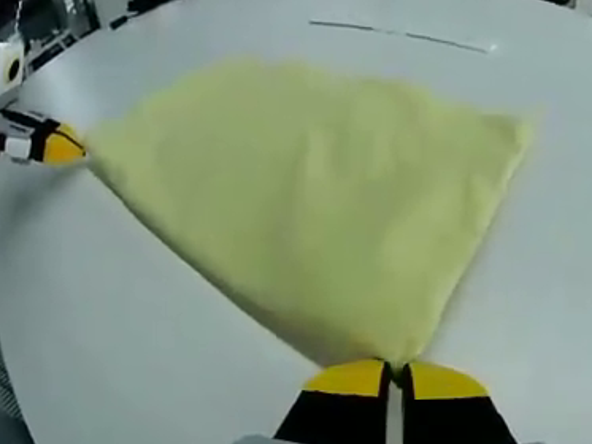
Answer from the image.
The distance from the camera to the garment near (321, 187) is 204 mm.
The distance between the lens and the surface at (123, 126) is 343 mm.
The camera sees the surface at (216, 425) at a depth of 131 mm.
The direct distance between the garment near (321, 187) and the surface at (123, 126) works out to 275 mm.
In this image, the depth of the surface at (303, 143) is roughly 241 mm.
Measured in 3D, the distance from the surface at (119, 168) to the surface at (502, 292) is 314 mm.
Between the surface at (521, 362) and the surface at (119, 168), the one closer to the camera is the surface at (521, 362).
